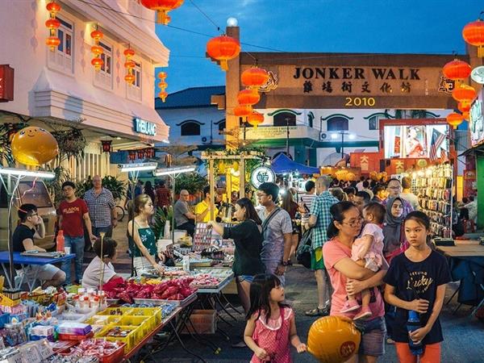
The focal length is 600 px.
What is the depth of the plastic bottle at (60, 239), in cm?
1013.3
